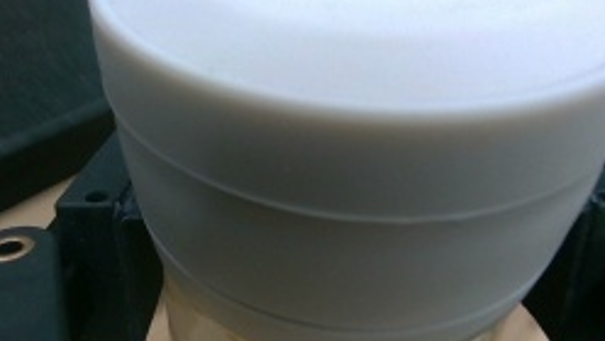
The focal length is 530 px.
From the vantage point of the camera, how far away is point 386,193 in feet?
0.17

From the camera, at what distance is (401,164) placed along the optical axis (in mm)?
49

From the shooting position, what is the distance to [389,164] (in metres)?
0.05

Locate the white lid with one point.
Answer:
(376, 8)

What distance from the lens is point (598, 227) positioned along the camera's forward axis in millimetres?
78

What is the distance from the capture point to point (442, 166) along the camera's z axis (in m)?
0.05

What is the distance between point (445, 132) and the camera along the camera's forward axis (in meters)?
0.05

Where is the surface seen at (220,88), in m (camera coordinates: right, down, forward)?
(-0.008, -0.008, 0.048)

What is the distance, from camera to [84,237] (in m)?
0.08

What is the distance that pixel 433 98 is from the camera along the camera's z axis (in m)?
0.05

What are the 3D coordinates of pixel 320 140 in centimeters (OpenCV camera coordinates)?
(0.2, -0.3, 4.8)
